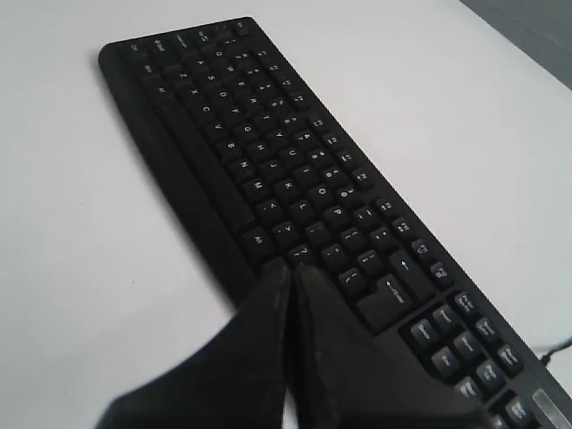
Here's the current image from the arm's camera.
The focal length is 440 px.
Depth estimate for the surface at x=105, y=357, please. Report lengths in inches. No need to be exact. 9 inches
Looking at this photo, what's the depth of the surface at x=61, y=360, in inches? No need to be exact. 9 inches
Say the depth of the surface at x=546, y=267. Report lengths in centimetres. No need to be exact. 35 centimetres
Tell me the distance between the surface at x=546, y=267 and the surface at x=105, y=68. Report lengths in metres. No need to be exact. 0.38 metres
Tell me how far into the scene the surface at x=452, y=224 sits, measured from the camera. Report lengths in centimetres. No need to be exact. 35 centimetres
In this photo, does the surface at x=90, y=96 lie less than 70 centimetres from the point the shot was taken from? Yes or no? Yes
